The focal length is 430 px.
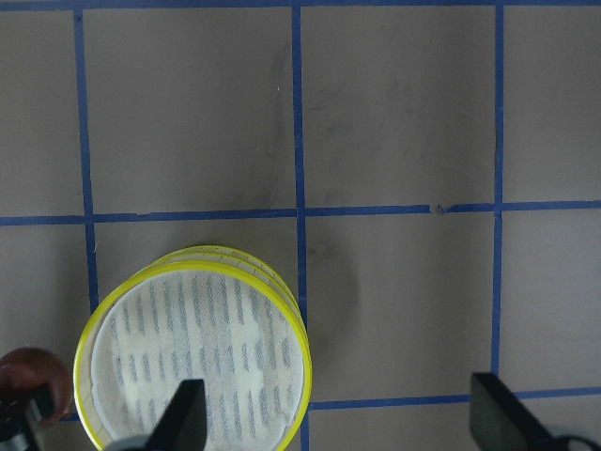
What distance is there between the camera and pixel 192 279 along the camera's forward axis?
42.7 cm

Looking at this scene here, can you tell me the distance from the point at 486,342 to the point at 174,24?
52.8 centimetres

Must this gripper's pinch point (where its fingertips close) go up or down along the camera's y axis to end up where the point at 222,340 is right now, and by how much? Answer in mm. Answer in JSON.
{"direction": "down", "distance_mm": 58}

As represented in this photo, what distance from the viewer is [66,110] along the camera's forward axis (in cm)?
48.9

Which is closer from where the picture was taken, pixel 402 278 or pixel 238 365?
pixel 238 365

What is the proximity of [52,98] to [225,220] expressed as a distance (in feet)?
0.778

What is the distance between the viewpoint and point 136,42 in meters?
0.486

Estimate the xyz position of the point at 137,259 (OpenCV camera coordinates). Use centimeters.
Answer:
(-19.7, 4.3, 50.7)

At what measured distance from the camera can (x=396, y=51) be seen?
19.74 inches

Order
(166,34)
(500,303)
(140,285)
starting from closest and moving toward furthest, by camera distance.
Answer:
(140,285)
(166,34)
(500,303)

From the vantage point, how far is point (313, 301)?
1.714 feet

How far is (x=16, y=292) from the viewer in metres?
0.504

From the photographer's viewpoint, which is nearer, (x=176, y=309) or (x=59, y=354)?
(x=176, y=309)

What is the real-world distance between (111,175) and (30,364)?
229 mm

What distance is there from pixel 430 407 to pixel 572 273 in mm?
241

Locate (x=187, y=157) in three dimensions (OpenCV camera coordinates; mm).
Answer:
(-137, -75, 500)

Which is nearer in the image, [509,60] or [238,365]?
[238,365]

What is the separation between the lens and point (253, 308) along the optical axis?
432 millimetres

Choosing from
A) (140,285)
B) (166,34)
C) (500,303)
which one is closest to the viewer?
(140,285)

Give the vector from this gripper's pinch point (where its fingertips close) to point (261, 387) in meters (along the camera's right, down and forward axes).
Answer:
(-0.056, 0.107, 0.280)

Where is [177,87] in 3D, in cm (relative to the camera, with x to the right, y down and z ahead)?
(-14.6, -15.3, 49.3)

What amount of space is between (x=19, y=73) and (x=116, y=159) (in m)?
0.141

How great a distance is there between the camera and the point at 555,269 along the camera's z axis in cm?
53.2

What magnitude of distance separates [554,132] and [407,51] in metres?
0.202

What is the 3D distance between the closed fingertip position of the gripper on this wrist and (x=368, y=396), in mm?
413

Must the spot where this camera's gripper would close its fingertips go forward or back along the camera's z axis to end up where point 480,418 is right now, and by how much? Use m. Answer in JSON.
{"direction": "back", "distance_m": 0.022}

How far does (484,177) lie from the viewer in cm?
51.9
